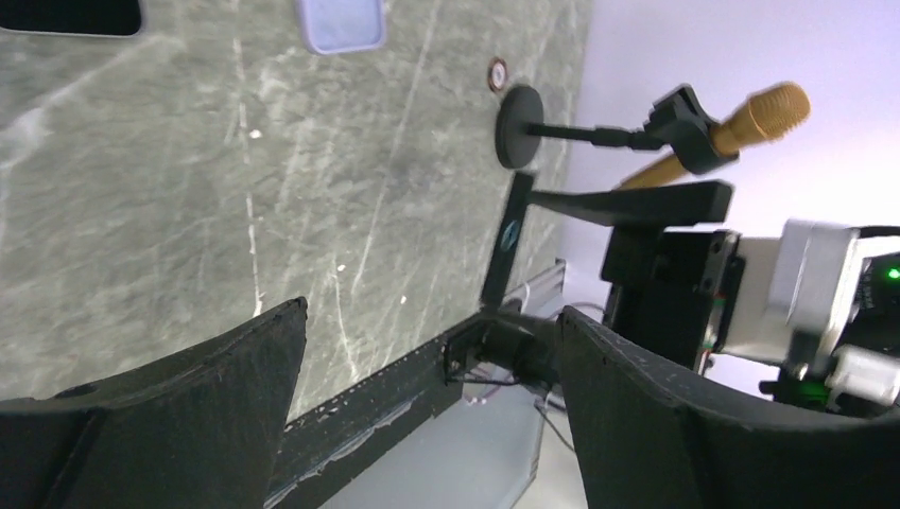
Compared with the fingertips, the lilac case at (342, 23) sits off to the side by 3 inches to the left.
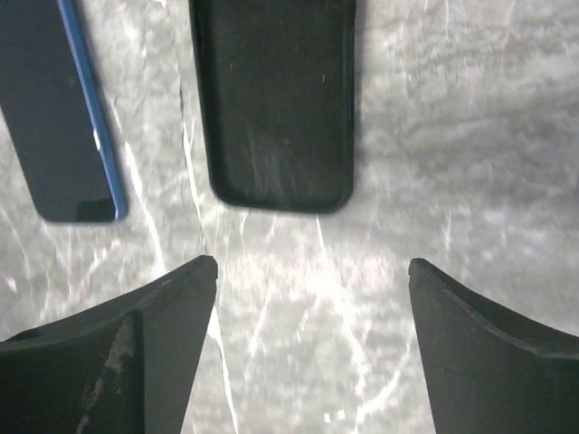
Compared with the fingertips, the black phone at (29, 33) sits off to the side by 6 inches to the left.
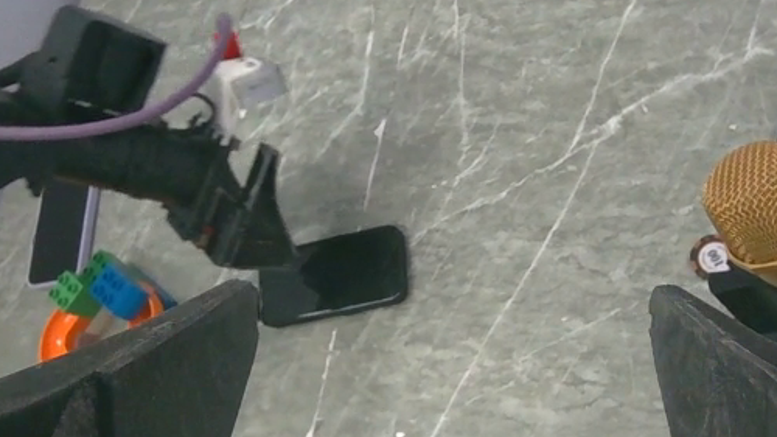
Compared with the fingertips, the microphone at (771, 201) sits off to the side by 5 inches to the right.
